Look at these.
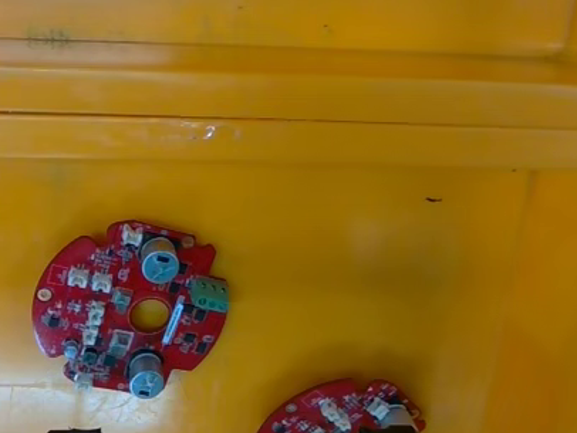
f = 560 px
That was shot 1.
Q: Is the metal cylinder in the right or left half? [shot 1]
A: left
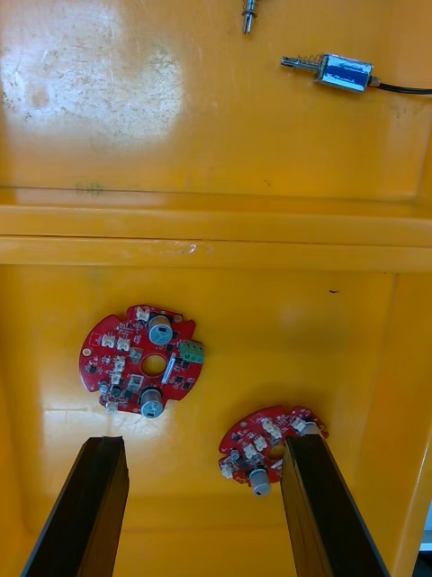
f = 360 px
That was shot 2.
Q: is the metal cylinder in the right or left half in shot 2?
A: left
